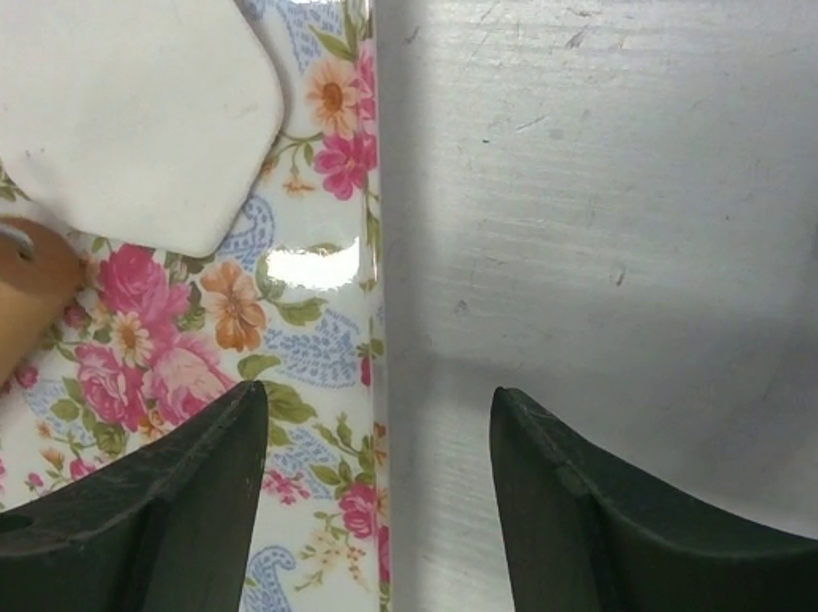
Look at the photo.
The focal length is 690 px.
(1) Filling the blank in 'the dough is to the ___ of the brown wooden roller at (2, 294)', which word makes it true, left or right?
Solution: Right.
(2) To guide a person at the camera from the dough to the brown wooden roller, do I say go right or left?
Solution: Left.
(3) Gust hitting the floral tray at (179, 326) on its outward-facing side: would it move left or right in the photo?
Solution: Right.
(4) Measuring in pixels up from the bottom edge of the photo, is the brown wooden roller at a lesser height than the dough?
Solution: Yes.
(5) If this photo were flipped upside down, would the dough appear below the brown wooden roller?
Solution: Yes.
